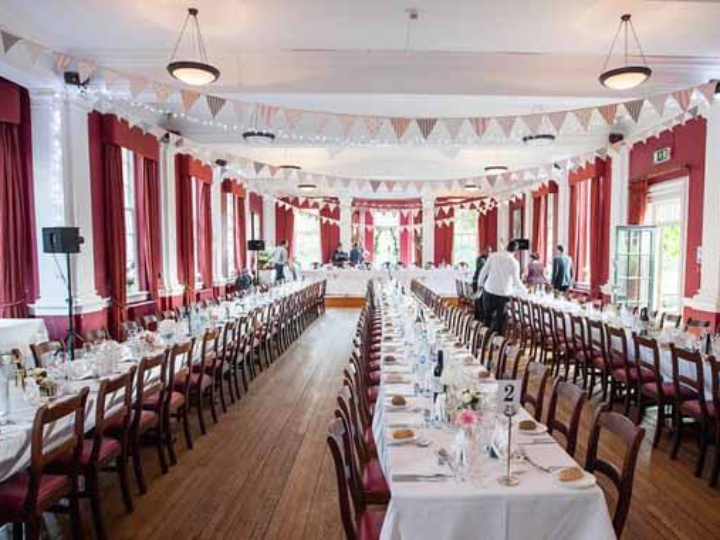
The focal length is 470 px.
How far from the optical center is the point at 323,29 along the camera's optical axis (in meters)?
5.22

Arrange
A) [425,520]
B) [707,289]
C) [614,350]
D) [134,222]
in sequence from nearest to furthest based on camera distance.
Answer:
[425,520] → [614,350] → [707,289] → [134,222]

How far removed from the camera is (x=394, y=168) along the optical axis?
14269 mm

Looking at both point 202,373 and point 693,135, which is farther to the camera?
point 693,135

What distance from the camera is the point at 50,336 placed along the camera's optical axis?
6225 millimetres

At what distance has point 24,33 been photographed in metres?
5.33

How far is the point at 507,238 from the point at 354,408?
49.2ft

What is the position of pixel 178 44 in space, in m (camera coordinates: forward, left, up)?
(5.75, 2.09, 2.62)

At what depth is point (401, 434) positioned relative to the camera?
241 cm

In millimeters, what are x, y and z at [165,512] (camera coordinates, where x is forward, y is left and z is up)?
(3245, 1261, -1590)

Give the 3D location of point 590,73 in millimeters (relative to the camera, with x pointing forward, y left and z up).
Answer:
(5841, -2970, 2533)

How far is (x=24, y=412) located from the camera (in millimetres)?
2979

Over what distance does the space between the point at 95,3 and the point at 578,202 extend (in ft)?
32.4

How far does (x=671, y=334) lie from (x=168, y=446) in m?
4.76

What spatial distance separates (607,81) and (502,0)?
4.53 ft

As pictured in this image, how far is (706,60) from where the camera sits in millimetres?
5549

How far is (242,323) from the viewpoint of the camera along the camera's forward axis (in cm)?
576

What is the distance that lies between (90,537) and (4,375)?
42.9 inches

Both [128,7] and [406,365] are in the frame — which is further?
[128,7]

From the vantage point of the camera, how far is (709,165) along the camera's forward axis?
6.11 m

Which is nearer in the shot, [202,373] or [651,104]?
[202,373]

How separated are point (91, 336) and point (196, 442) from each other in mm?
1506

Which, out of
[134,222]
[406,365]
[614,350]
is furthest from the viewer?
[134,222]
